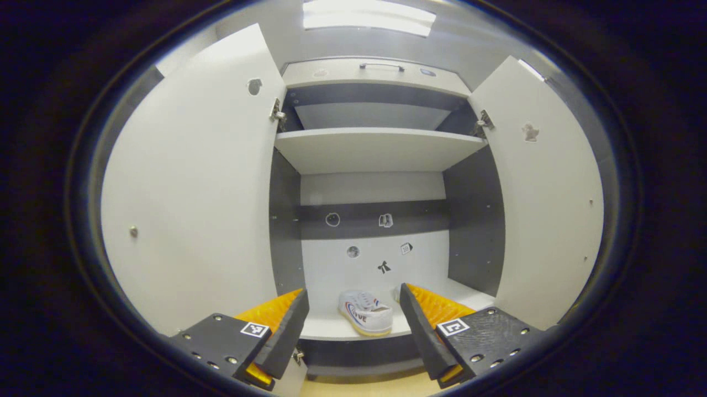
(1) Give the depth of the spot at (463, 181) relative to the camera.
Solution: The depth is 496 mm.
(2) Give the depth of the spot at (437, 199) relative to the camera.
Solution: The depth is 611 mm.
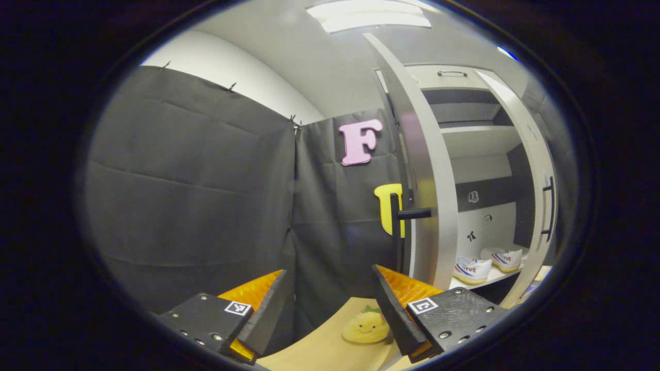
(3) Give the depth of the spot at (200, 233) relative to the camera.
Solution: The depth is 521 mm.
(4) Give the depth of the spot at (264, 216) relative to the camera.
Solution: The depth is 853 mm.
